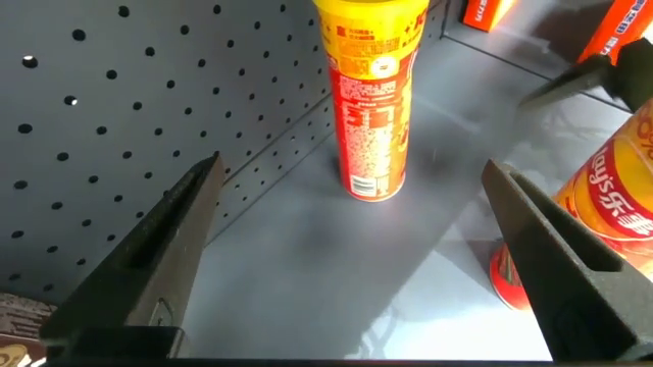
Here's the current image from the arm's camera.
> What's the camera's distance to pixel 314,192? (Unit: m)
approx. 0.344 meters
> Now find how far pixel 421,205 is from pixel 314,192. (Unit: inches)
approx. 4.2 inches
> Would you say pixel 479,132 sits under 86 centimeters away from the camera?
yep
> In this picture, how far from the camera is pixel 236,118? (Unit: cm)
approx. 26.5 centimeters
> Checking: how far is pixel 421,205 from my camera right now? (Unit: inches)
approx. 12.8 inches
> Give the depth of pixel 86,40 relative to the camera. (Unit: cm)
approx. 16.4 centimeters
